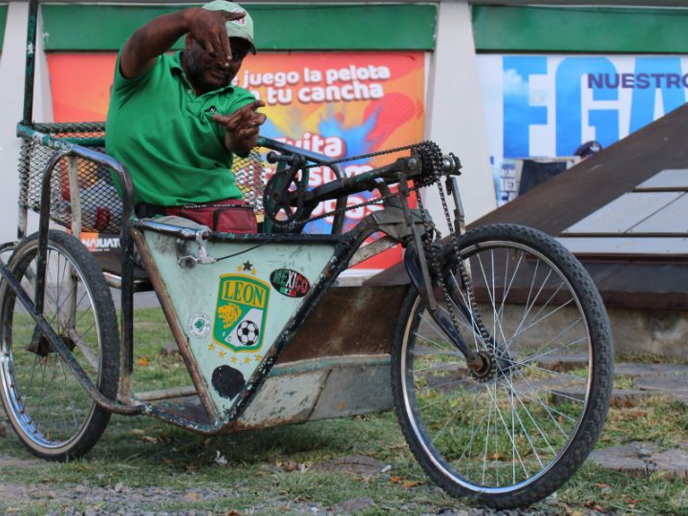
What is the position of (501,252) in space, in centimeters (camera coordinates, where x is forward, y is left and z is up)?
(360, -50, 2)

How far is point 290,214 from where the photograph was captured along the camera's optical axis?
4.18 meters

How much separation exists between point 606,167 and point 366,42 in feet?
30.1

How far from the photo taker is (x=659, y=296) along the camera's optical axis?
20.2 ft

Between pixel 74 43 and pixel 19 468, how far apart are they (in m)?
13.1

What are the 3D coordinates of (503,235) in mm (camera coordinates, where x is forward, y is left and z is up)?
(3430, -487, 69)

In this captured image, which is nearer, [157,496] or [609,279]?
[157,496]

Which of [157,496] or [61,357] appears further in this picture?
[61,357]

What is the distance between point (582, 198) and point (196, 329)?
4.33 meters

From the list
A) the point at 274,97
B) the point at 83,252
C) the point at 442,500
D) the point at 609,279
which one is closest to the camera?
the point at 442,500

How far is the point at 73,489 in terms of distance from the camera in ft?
12.2

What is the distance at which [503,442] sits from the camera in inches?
161

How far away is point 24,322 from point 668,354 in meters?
3.51

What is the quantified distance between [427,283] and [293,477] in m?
0.81

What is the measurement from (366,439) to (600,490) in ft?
3.82

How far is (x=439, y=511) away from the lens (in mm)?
3381

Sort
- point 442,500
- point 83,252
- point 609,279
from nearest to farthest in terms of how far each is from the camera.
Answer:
point 442,500 < point 83,252 < point 609,279

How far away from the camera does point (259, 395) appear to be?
12.4ft

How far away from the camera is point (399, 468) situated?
3948 mm

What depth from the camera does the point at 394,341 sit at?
380 cm

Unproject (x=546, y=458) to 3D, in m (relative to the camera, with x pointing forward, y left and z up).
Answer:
(4.02, -0.72, -0.72)

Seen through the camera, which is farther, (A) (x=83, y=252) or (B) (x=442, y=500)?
(A) (x=83, y=252)

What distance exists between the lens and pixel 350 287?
3757 millimetres
